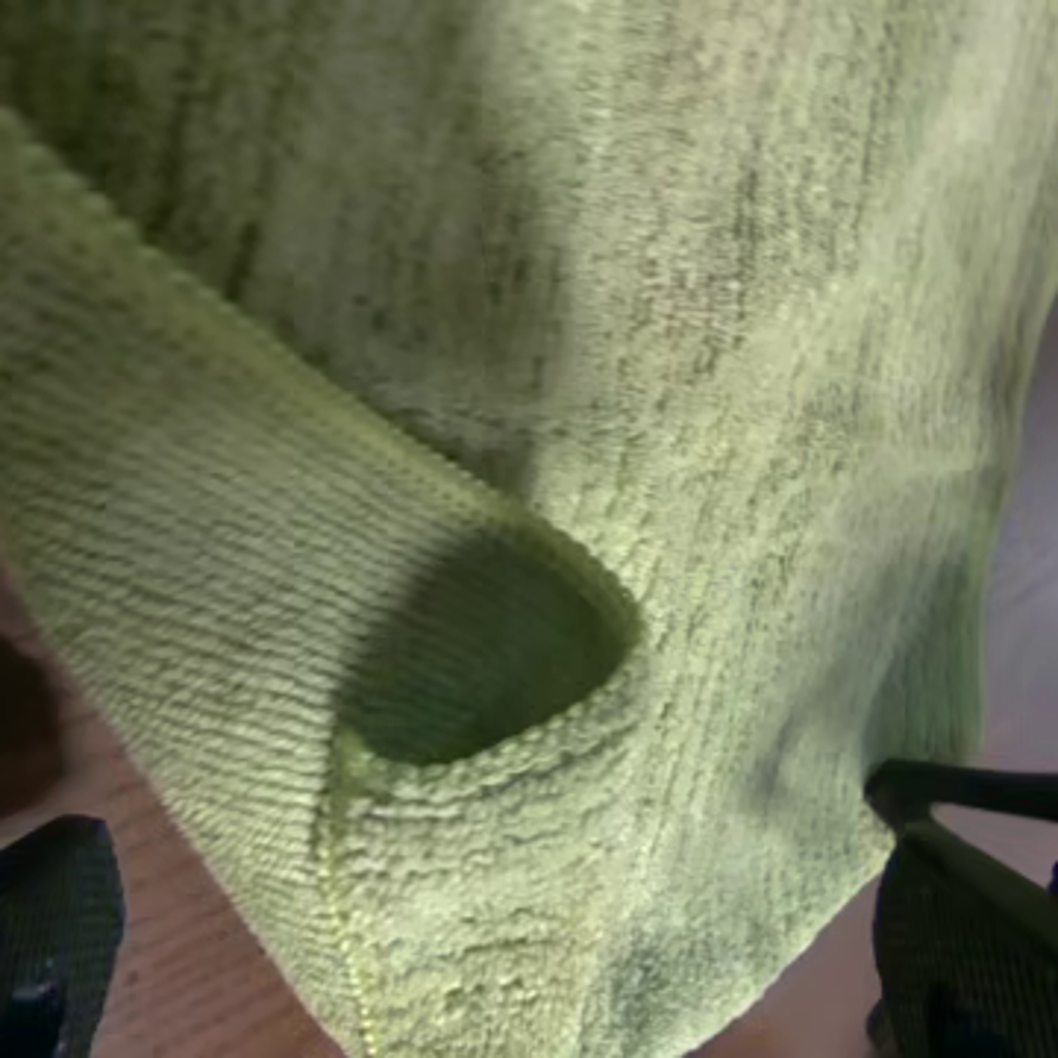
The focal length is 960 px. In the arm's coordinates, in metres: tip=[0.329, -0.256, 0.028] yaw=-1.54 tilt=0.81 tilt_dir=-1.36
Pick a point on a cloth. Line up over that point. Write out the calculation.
Cloth: pixel (465, 324)
Going straight down, the gripper lands at: (377, 802)
Gap right in the image ≈ 0.033 m
Gap up in the image ≈ 0.047 m
Image right, in the arm's axes = (cos(yaw), sin(yaw)) = (cos(-1.54), sin(-1.54)) = (0.031, -1.000)
Image up, in the arm's axes = (-sin(yaw), cos(yaw)) = (1.000, 0.031)
Move = gap right × image right + gap up × image up = 0.033 × (0.031, -1.000) + 0.047 × (1.000, 0.031) = (0.048, -0.032) m
New position = tip + move = (0.329, -0.256) + (0.048, -0.032) = (0.377, -0.288) m
Distance to move = √(0.048² + (-0.032)²) = 0.058 m
Already lined up (within 0.02 m)? 0.058 ≥ 0.02, so no
